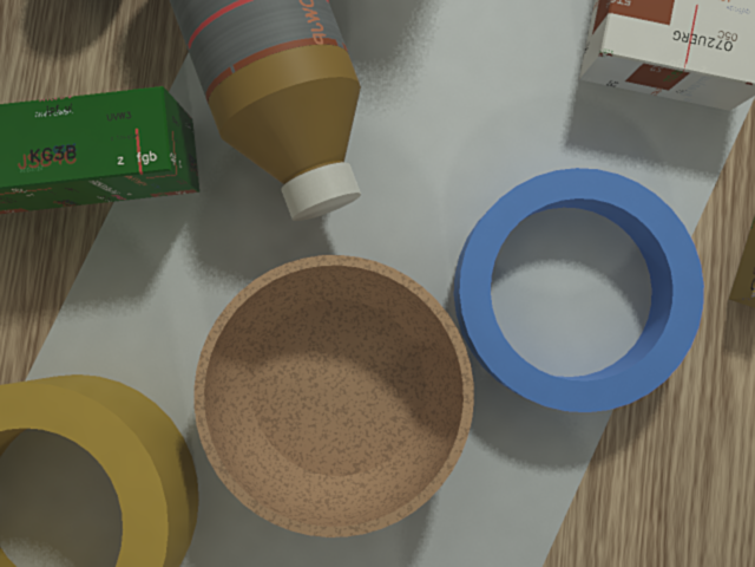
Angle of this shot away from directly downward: 3°
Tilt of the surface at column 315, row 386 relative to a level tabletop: 0°
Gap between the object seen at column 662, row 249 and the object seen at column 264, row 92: 49 mm
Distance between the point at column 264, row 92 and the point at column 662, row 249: 174 mm
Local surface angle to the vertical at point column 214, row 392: 9°
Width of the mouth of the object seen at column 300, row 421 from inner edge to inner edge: 101 mm
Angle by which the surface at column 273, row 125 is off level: 38°
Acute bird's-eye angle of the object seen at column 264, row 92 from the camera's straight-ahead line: 21°
